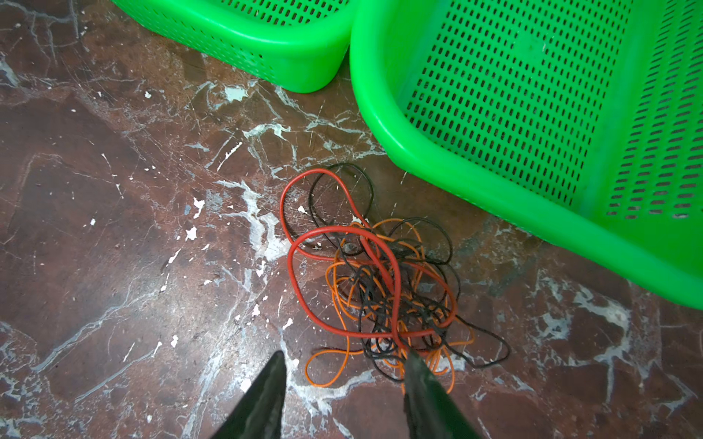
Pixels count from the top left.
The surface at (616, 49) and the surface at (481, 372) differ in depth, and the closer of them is the surface at (481, 372).
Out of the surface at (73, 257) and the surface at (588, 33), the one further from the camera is the surface at (588, 33).
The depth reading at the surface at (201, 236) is 8.3 inches.
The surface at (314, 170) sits 8.5 inches from the camera.
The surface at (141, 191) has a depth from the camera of 8.4 inches.
